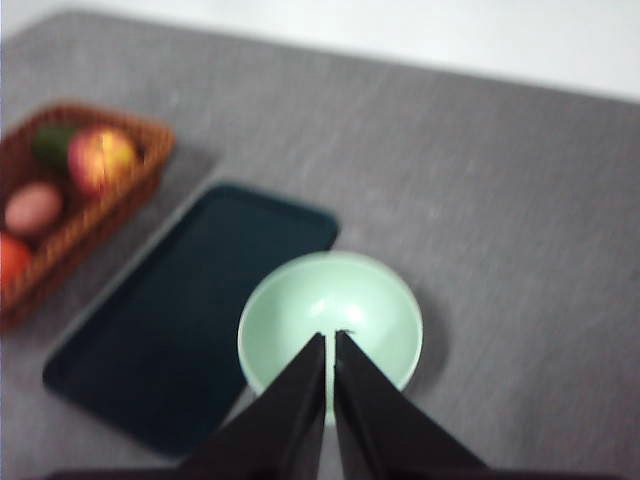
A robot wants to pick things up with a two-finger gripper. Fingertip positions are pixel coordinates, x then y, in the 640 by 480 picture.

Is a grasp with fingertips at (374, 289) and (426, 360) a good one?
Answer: No

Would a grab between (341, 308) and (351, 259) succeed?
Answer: Yes

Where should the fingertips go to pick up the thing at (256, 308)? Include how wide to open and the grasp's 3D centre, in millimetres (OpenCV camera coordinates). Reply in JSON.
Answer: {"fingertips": [[340, 306], [424, 292]], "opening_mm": 73, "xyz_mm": [46, 52, 385]}

